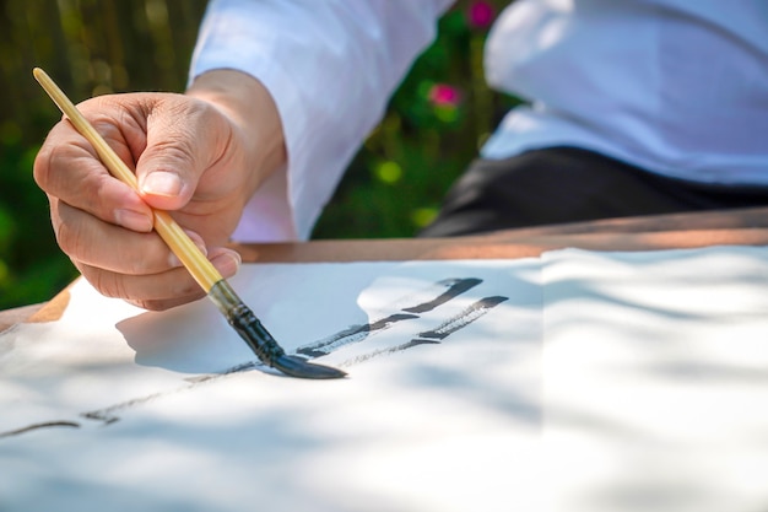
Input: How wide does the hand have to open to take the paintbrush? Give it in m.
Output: 0.010m
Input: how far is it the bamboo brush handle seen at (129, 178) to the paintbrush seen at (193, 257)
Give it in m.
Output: 0.058m
